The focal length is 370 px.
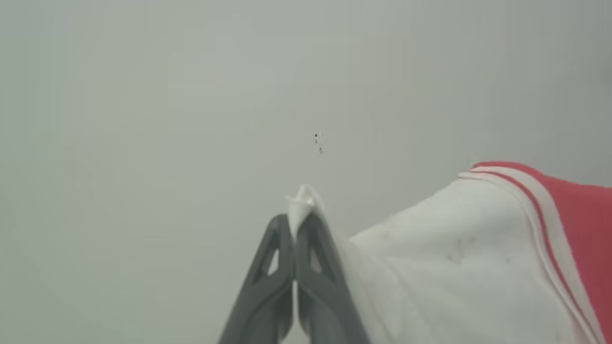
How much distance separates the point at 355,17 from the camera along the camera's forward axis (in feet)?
2.167

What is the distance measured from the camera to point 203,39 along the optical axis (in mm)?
618

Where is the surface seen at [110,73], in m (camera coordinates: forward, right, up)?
(0.593, -0.307, 0.155)

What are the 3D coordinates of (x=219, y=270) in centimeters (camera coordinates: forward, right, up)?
(60.3, -14.2, -16.2)

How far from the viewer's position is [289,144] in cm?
63.2

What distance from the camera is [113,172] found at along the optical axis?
58.7 cm

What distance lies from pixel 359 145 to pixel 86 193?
0.450 meters

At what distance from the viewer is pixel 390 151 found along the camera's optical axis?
65.7 cm

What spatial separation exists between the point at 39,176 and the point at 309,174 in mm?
423

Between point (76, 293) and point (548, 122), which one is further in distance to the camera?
point (548, 122)

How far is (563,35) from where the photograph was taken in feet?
2.348

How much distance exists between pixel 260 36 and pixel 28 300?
0.560 meters

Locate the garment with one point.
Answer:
(479, 316)

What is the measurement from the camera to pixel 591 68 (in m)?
0.719

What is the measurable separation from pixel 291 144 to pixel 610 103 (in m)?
0.644

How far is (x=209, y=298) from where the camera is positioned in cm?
59.7

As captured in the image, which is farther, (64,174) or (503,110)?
(503,110)
